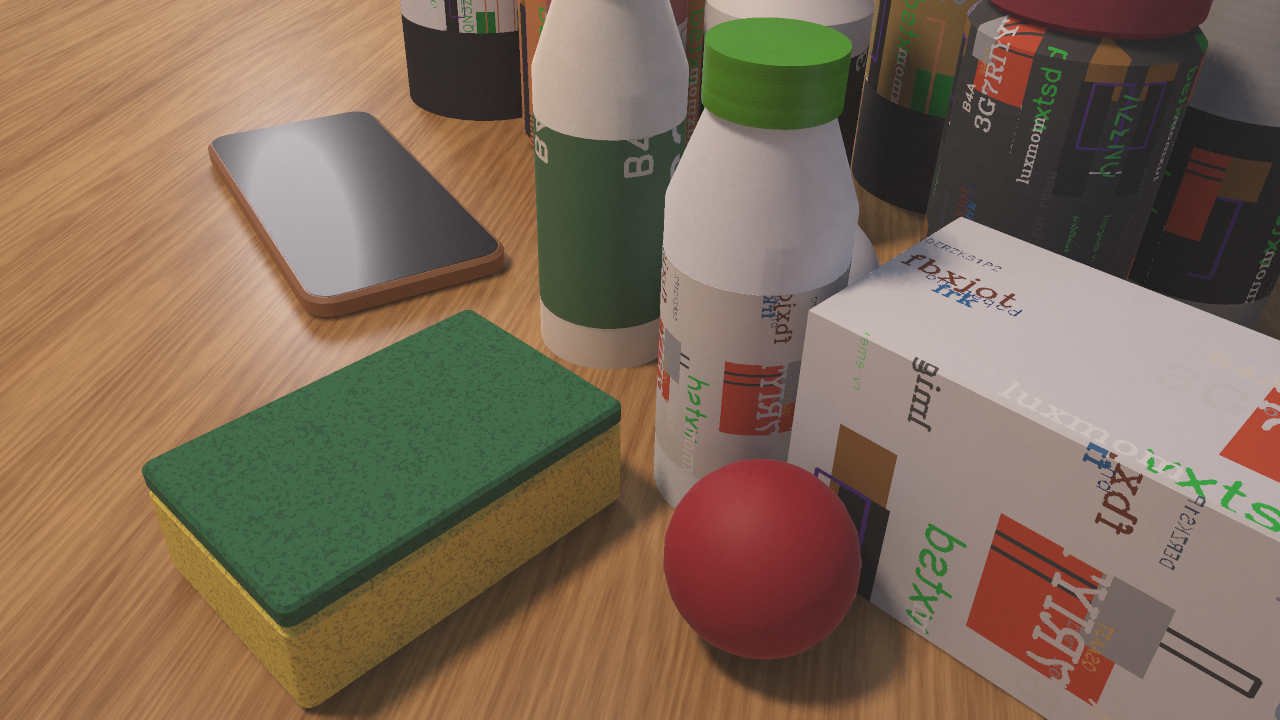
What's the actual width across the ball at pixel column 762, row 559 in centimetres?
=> 4.1cm
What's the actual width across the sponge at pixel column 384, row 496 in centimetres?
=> 6.6cm
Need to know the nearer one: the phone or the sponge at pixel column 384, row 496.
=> the sponge
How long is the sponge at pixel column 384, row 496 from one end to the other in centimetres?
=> 9.7cm
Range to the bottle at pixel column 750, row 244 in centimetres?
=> 21.5cm
